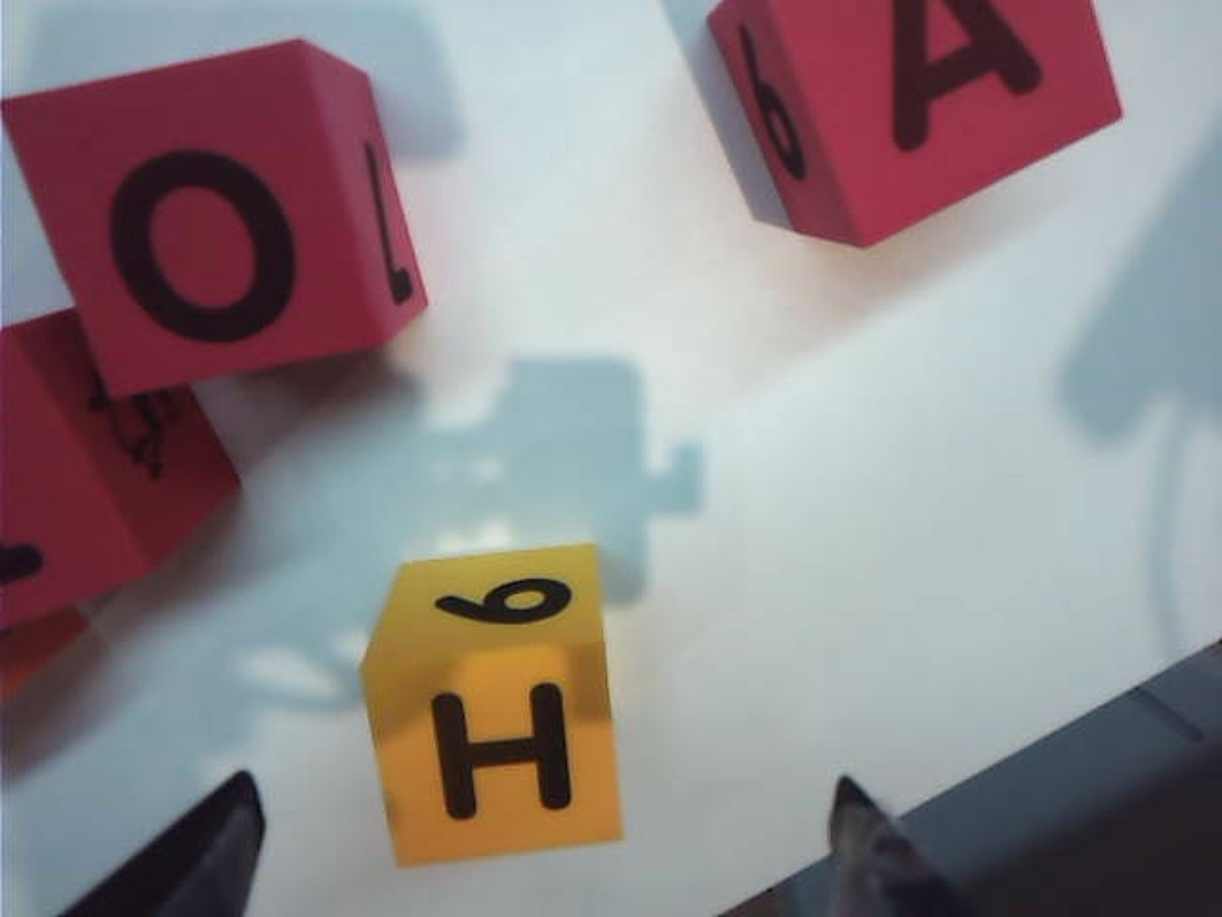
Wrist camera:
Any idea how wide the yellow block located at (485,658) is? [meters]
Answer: It's about 0.048 meters across.
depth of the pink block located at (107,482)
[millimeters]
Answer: It's 159 millimeters away.
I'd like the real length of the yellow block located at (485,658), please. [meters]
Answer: Probably 0.067 meters.
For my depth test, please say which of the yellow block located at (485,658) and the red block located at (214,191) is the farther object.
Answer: The yellow block is further away.
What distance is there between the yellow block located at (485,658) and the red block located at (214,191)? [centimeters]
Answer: The distance is about 9.8 centimeters.
